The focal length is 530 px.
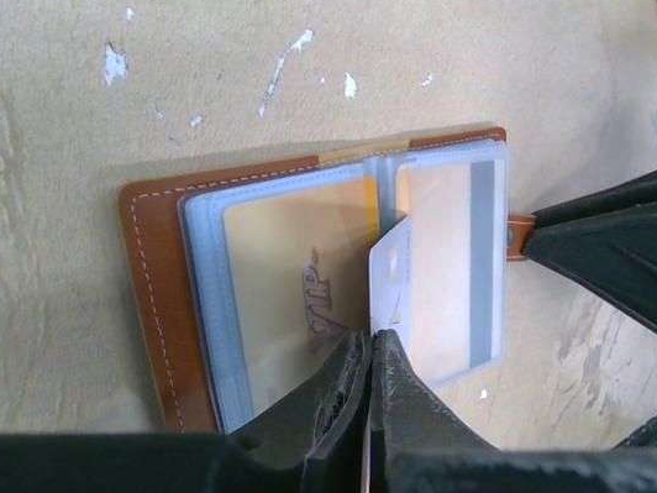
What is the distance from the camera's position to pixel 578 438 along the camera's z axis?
0.339 m

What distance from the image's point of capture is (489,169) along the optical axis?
0.206m

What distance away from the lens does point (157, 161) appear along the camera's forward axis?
0.141 metres

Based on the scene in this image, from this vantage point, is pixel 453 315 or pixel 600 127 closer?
pixel 453 315

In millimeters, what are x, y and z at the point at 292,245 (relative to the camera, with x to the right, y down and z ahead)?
(-10, 0, 161)

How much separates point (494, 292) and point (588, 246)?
0.145 feet

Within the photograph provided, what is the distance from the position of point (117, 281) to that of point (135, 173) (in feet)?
0.089

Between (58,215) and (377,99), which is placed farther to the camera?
(377,99)

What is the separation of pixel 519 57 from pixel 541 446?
0.737 ft

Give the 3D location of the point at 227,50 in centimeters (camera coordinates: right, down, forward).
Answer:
(-2.6, -5.2, 14.7)

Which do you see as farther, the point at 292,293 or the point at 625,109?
the point at 625,109

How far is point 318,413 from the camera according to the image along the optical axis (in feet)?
0.283

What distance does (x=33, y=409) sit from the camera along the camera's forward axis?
0.134 metres

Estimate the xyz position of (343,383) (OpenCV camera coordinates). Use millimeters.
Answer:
(3, 26, 101)

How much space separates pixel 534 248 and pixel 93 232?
16.9 cm

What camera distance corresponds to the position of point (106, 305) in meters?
0.140

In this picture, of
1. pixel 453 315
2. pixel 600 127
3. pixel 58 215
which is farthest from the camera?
pixel 600 127

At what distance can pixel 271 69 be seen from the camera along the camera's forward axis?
6.11 inches

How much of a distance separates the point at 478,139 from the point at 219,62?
0.349 feet

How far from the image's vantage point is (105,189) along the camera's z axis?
0.135 metres

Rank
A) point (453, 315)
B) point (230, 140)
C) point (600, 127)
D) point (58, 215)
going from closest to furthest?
point (58, 215) < point (230, 140) < point (453, 315) < point (600, 127)

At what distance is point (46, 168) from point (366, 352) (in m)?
0.082

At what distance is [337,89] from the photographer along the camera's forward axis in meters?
0.170
